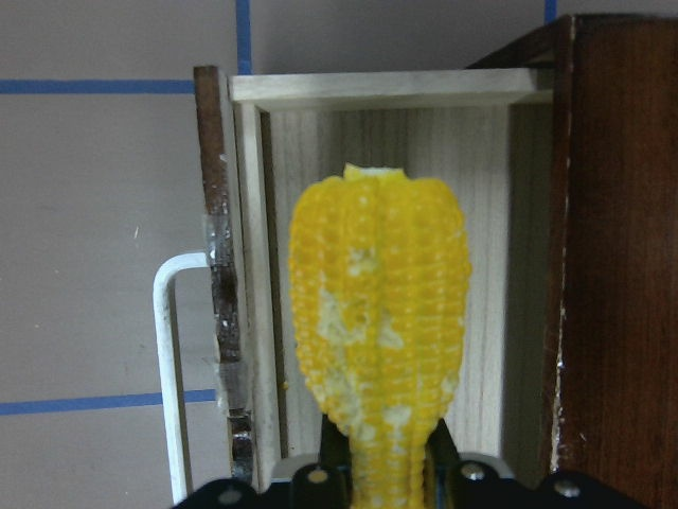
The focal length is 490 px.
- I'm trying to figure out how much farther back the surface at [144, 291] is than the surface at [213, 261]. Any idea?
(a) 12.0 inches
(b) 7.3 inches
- (b)
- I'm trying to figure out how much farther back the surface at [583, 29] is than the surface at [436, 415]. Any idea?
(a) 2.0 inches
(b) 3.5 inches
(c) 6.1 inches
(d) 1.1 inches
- (a)
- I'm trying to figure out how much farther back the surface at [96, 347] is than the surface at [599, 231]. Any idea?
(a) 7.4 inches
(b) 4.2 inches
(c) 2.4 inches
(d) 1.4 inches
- (a)
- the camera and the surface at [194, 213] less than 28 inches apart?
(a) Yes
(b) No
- (a)
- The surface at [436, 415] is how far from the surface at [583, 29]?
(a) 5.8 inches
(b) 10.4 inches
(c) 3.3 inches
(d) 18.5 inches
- (a)
